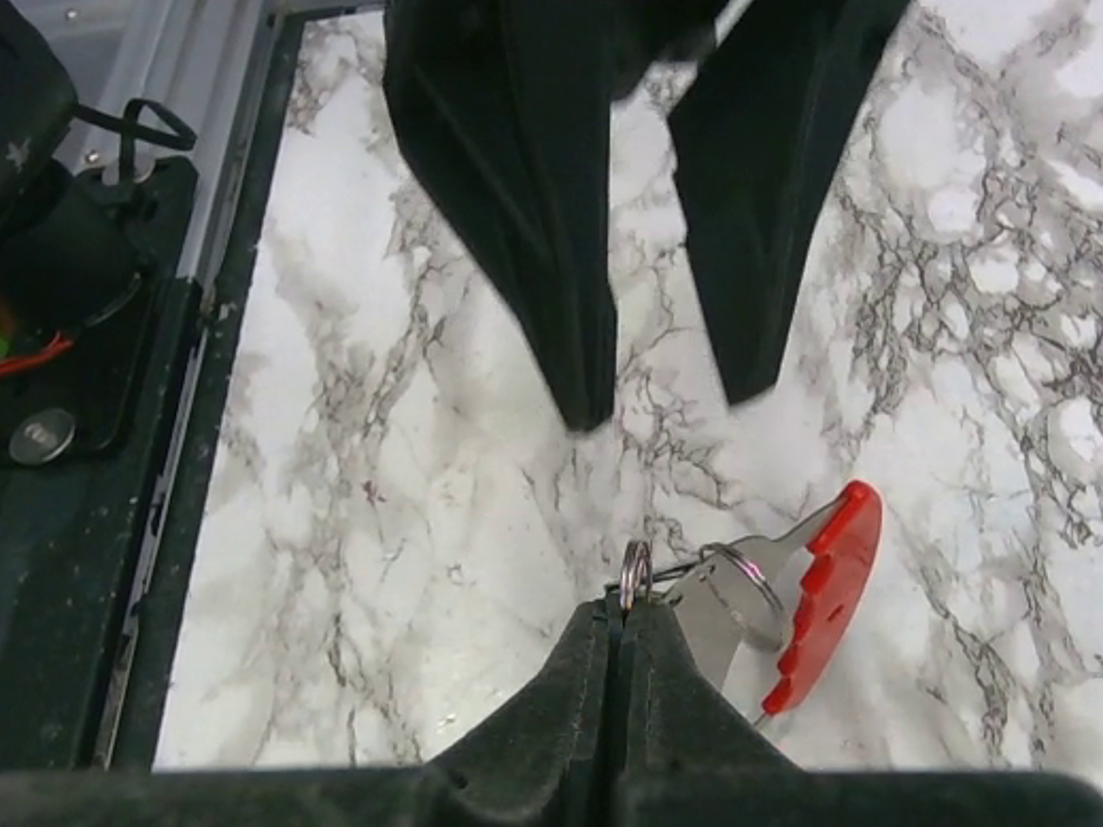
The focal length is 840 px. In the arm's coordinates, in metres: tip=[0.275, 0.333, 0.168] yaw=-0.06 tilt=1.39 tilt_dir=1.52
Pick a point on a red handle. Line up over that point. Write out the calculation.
Red handle: pixel (842, 549)
Going straight down, the gripper lands at: (684, 798)
Gap right in the image: about 0.045 m
Gap up in the image: about 0.036 m
Image right, in the arm's axes = (cos(yaw), sin(yaw)) = (cos(-0.06), sin(-0.06)) = (0.998, -0.060)
Image up, in the arm's axes = (-sin(yaw), cos(yaw)) = (0.060, 0.998)
Move = gap right * image right + gap up * image up = 0.045 * (0.998, -0.060) + 0.036 * (0.060, 0.998) = (0.047, 0.033) m
Target = tip + move = (0.275, 0.333) + (0.047, 0.033) = (0.322, 0.366) m
Distance to move = sqrt(0.047^2 + 0.033^2) = 0.057 m
Lined up already (within 0.02 m)? 0.057 >= 0.02, so no
